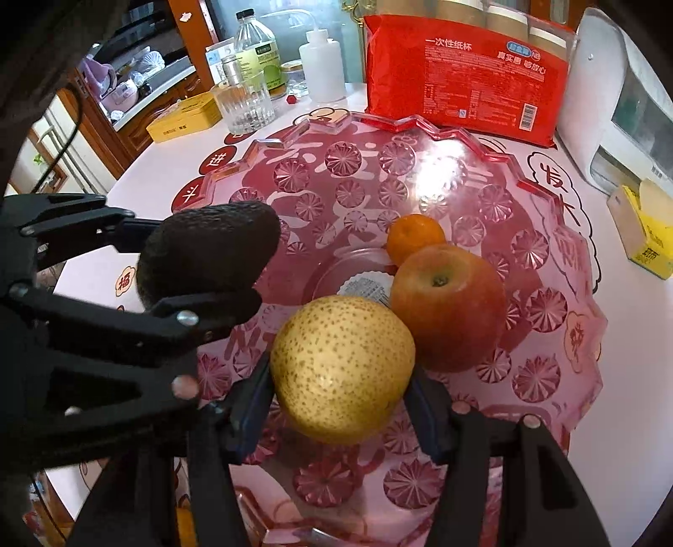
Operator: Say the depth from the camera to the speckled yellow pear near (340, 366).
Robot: around 81 millimeters
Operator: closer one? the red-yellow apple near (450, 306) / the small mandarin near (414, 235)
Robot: the red-yellow apple
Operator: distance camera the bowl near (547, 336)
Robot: around 110 millimeters
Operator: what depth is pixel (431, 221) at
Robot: around 158 millimeters
